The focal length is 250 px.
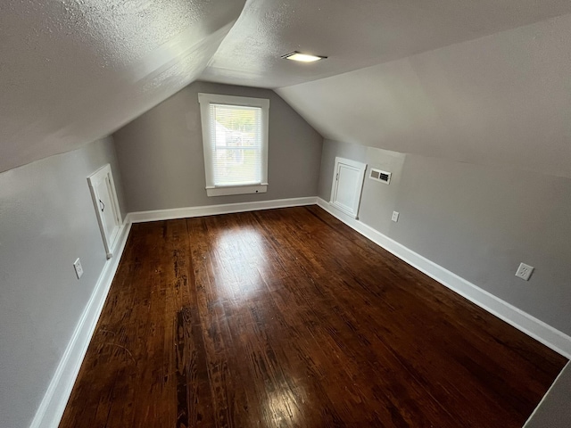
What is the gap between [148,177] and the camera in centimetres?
338

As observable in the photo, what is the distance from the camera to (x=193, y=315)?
197 centimetres

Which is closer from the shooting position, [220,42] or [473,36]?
[473,36]

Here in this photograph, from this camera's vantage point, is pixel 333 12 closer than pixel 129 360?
Yes

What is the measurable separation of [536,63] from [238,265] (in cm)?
251

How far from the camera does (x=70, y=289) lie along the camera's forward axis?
5.16ft

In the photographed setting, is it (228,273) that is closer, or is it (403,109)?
(403,109)

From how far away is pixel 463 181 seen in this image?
229cm

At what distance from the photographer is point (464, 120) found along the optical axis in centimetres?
178

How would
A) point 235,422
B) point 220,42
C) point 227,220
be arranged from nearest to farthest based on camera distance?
point 235,422
point 220,42
point 227,220

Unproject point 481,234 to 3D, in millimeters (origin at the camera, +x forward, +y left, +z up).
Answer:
(2197, -1688, -173)

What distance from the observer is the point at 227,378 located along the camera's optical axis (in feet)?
4.99

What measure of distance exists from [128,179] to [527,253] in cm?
416

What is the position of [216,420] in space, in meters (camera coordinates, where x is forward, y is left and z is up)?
(1.31, 0.36, -1.06)

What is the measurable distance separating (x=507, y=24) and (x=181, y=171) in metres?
3.41

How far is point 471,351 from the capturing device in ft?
5.84

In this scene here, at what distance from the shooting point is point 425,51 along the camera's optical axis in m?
1.41

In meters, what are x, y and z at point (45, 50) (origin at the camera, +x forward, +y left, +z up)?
(0.42, 0.40, 0.27)

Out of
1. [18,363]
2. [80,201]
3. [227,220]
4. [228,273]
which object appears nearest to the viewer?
[18,363]

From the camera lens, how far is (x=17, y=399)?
3.39 feet

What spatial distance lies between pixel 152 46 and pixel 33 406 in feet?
5.18

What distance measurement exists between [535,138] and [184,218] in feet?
12.3

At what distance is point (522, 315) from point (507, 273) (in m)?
0.32
